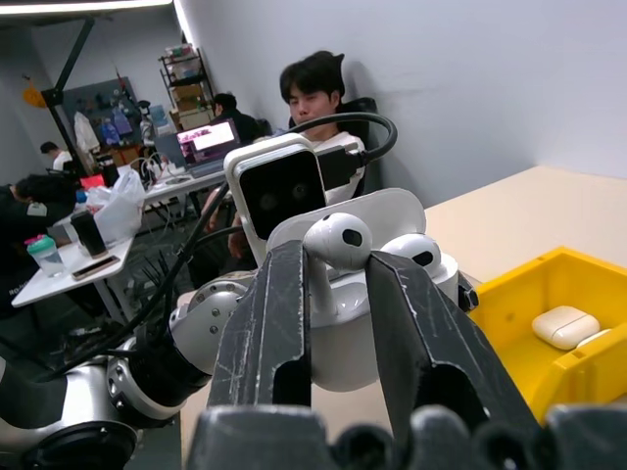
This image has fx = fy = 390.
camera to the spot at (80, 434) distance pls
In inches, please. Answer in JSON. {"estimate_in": 10.0}
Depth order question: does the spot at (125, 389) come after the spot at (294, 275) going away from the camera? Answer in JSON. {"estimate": true}
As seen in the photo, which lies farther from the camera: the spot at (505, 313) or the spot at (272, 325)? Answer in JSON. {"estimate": "spot at (505, 313)"}
